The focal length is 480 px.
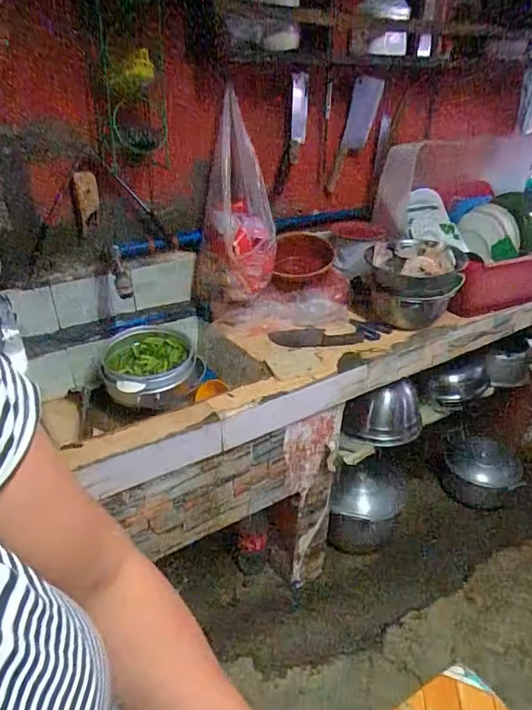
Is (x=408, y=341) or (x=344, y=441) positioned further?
(x=344, y=441)

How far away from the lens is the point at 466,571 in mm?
1623

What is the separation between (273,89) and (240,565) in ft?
4.44

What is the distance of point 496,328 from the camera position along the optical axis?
4.761ft

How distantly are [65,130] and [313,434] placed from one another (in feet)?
2.97

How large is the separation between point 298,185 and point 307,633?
1.34 metres

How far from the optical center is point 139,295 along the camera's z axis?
133.7cm

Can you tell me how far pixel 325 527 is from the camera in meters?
1.46

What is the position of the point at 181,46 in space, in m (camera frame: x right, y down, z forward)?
(-0.184, -0.670, 1.042)

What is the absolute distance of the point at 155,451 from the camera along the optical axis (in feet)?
3.13

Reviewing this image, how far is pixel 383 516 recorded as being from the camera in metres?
1.54

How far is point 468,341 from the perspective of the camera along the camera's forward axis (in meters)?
1.40

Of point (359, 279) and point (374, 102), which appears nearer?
point (359, 279)

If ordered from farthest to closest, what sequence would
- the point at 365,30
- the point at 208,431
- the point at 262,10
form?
the point at 365,30 > the point at 262,10 > the point at 208,431

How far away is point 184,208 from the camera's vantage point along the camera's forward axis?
4.092 ft

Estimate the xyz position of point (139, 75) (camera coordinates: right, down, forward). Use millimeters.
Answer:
(-261, -577, 991)

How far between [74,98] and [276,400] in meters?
0.77

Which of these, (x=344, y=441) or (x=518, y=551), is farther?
(x=518, y=551)

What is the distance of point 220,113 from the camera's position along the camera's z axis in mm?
1177

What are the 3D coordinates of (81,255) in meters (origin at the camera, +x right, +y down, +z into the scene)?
(-0.464, -0.252, 1.208)

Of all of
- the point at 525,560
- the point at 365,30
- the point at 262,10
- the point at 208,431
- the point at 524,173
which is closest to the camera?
the point at 208,431

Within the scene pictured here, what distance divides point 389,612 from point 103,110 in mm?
1571

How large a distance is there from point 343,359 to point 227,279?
1.216 feet
